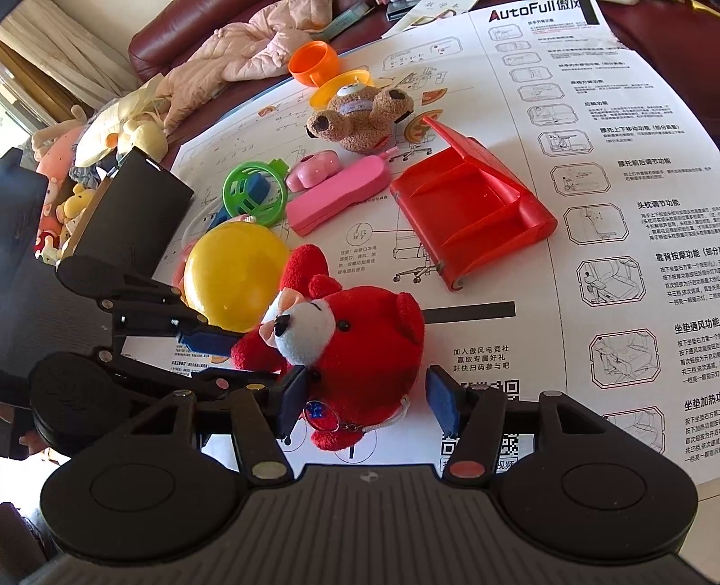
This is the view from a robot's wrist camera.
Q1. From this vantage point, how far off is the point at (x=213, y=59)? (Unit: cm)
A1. approximately 73.0 centimeters

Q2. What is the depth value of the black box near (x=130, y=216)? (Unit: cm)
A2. approximately 34.2 centimeters

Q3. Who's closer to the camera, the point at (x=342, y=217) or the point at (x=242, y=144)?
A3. the point at (x=342, y=217)

